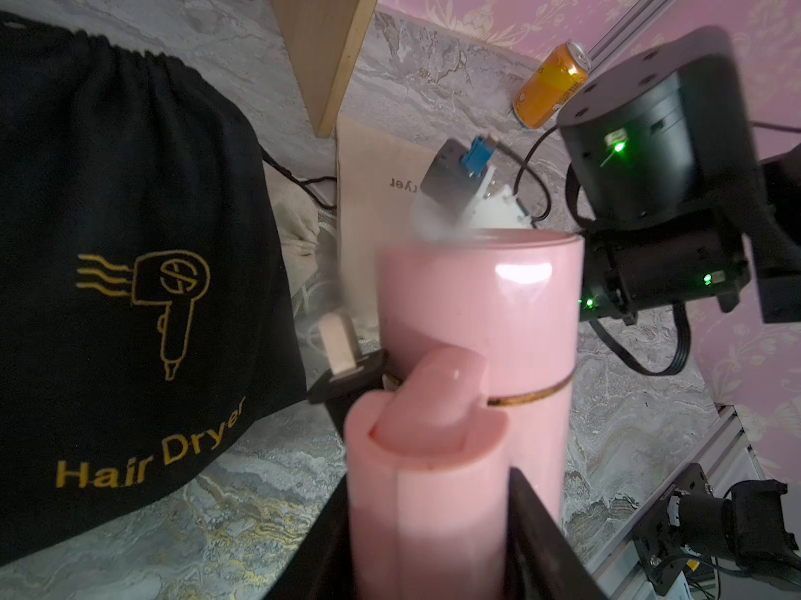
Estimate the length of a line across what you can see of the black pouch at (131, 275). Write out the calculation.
True size ≈ 20.1 cm
Opposite edges: (131, 51), (131, 511)
Size in the image = 511 - 51 = 460 px
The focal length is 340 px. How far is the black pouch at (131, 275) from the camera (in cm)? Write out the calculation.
Depth = focal length × true size / size in the image = 340 × 20.1 / 460 = 14.9 cm
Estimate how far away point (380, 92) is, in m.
0.426
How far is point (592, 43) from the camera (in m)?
0.723
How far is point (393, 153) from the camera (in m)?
0.405
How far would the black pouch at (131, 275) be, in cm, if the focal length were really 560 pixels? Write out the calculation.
Depth = focal length × true size / size in the image = 560 × 20.1 / 460 = 24.5 cm
